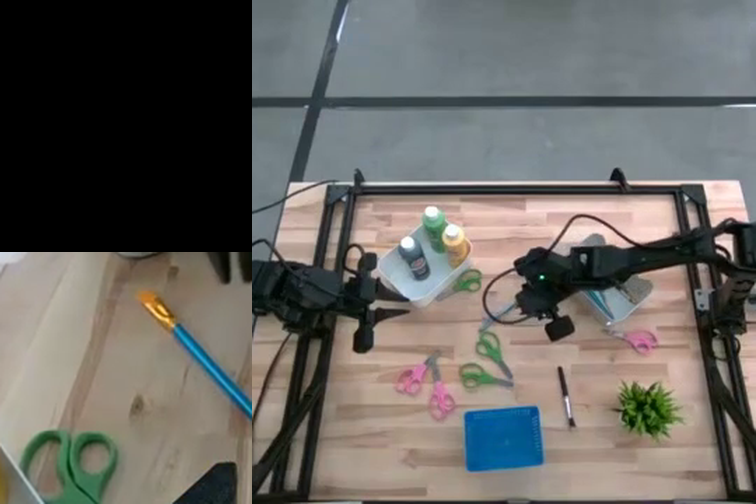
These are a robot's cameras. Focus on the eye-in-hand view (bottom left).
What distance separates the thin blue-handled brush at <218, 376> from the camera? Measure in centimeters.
Roughly 34.8 centimeters
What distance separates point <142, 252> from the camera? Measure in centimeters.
Roughly 45.6 centimeters
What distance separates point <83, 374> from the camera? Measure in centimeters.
Roughly 37.9 centimeters
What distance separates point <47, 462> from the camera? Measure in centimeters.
Roughly 33.0 centimeters
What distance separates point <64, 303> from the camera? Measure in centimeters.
Roughly 43.9 centimeters
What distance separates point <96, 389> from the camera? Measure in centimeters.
Roughly 36.7 centimeters
